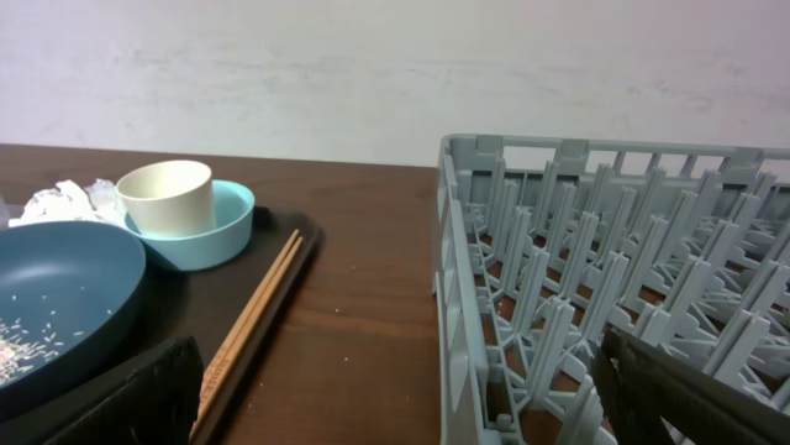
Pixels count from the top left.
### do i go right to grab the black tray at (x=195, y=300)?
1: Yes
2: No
2

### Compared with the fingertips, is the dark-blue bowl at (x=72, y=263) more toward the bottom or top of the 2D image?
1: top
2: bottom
1

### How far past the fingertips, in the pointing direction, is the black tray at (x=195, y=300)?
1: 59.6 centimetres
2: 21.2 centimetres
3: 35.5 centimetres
2

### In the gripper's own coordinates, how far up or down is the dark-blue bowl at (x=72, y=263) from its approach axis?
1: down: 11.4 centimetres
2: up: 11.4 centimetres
1

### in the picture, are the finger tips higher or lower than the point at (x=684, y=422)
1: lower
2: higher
2

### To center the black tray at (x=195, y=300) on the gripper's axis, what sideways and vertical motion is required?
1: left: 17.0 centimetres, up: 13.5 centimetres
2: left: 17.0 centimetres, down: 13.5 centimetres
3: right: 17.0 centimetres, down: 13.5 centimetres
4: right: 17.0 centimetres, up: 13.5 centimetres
2

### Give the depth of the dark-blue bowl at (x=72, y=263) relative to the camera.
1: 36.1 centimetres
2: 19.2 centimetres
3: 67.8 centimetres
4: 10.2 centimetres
1

